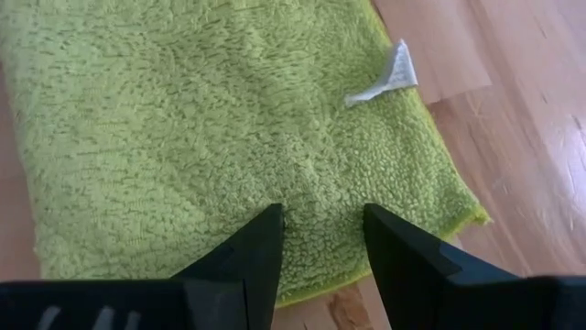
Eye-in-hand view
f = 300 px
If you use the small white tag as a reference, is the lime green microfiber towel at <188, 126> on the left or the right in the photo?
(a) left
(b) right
(a)
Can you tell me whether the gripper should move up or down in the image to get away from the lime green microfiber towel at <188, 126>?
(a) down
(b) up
(a)
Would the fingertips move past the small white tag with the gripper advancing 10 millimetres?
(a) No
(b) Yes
(a)
